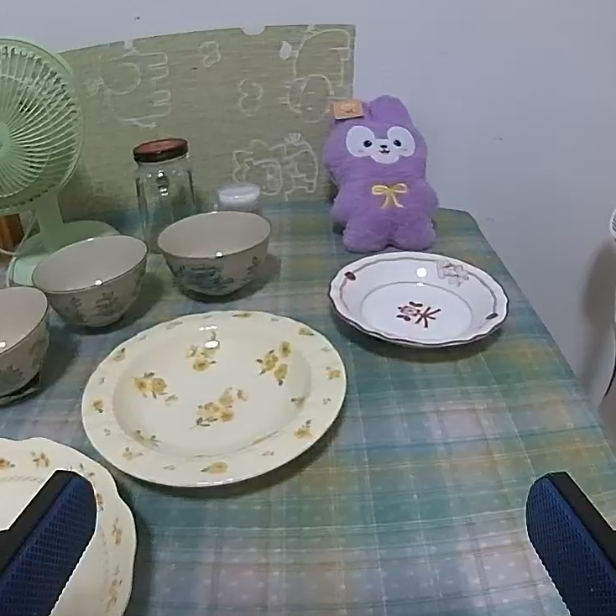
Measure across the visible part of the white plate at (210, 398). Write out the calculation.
Real size ≈ 20.1 cm
Opposite edges: (82, 413), (345, 384)
Size in pixels = √((345 - 82)² + (413 - 384)²) = 265 px
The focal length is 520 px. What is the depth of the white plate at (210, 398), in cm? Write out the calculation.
Depth = focal length × real size / size in pixels = 520 × 20.1 / 265 = 39.4 cm
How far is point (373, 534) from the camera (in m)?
0.311
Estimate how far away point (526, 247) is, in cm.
81.0
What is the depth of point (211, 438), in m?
0.376
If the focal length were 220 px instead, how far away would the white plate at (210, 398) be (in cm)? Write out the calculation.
Depth = focal length × real size / size in pixels = 220 × 20.1 / 265 = 16.7 cm
